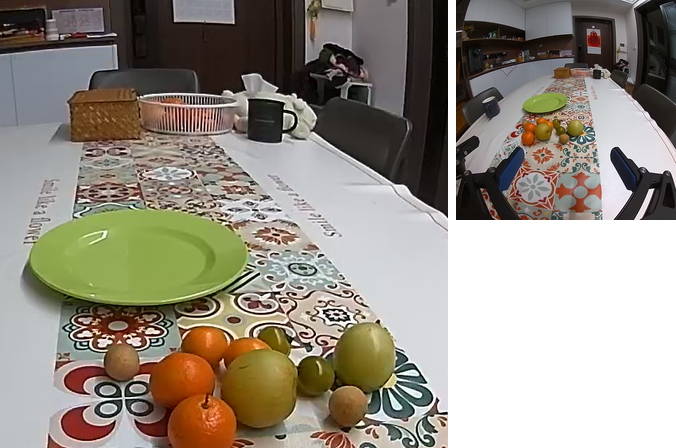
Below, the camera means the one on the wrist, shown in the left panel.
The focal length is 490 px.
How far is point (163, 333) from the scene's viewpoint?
1.281ft

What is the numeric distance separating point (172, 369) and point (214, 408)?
1.65 inches

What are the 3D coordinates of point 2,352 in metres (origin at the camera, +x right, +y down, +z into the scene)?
(-0.172, 0.099, 0.345)

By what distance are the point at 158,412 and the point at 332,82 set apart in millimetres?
2234

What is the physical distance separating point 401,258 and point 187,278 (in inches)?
11.29

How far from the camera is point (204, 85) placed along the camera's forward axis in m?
2.639

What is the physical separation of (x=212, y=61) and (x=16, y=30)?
3.411 feet

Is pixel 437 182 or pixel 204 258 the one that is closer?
pixel 204 258

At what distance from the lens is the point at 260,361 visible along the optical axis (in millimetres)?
292

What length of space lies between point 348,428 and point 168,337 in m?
0.162

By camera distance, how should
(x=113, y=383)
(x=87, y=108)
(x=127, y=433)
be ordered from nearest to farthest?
(x=127, y=433) → (x=113, y=383) → (x=87, y=108)

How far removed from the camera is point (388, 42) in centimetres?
217.3

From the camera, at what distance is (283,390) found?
28.4 cm

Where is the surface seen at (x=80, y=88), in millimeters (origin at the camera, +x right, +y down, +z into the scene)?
(-594, -616, 2046)

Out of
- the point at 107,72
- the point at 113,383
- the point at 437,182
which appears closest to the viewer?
the point at 113,383

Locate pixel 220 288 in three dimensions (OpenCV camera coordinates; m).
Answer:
(-0.003, 0.056, 0.430)

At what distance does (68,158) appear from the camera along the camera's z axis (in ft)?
3.049

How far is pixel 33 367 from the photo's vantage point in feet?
1.084

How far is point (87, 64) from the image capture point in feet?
6.636

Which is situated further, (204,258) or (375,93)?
(375,93)

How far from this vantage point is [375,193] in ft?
2.764

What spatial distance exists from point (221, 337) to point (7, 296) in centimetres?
21.6

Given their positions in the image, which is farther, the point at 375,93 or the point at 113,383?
the point at 375,93
